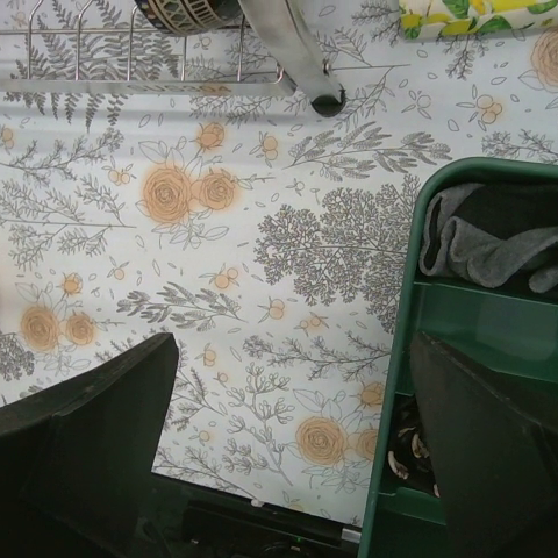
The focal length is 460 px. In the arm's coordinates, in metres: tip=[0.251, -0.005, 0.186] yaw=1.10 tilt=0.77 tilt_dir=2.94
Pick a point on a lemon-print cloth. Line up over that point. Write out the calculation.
Lemon-print cloth: pixel (427, 18)
Where the gripper would land: (359, 278)
Gap right in the image ≈ 0.040 m
Gap up in the image ≈ 0.158 m
Image right, in the arm's axes = (cos(yaw), sin(yaw)) = (cos(1.10), sin(1.10)) = (0.454, 0.891)
Image up, in the arm's axes = (-sin(yaw), cos(yaw)) = (-0.891, 0.454)
Move = gap right × image right + gap up × image up = 0.040 × (0.454, 0.891) + 0.158 × (-0.891, 0.454) = (-0.123, 0.107) m
Target = tip + move = (0.251, -0.005) + (-0.123, 0.107) = (0.128, 0.102) m
Distance to move = √((-0.123)² + 0.107²) = 0.163 m
Lined up before the move (within 0.02 m)? 0.163 ≥ 0.02, so no
